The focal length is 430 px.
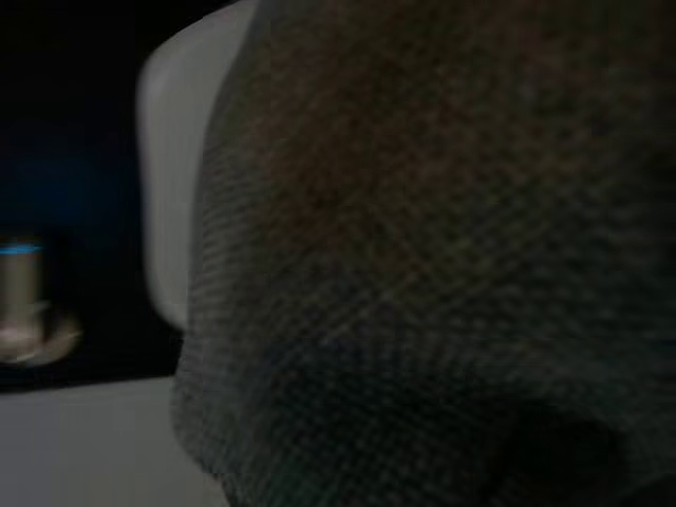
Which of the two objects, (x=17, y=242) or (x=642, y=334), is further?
(x=17, y=242)

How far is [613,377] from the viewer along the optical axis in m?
0.057

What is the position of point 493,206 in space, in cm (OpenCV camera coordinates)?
(2.1, -0.6, 5.9)

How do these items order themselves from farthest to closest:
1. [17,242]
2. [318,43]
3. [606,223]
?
[17,242] > [318,43] > [606,223]

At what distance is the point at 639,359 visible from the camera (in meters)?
0.055

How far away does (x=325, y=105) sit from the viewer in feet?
0.233

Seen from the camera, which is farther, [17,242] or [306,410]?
[17,242]

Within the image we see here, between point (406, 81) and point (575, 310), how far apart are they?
40 millimetres

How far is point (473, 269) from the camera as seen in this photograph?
0.060 m

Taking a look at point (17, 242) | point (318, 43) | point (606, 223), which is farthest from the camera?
point (17, 242)

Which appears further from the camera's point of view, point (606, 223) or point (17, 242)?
point (17, 242)

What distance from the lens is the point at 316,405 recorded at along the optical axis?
0.069 m

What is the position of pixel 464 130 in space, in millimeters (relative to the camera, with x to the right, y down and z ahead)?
(18, -17, 62)

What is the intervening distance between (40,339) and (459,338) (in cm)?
48.9

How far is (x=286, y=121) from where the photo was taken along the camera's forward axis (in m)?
0.074

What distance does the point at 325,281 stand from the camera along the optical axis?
6.8 cm

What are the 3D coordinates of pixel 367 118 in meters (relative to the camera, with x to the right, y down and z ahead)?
(0.004, -0.021, 0.067)

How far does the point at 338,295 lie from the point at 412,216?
0.017 meters

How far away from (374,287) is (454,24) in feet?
0.128

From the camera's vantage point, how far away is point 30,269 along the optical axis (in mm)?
418

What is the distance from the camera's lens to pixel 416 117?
64mm

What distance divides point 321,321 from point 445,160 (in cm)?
3.1
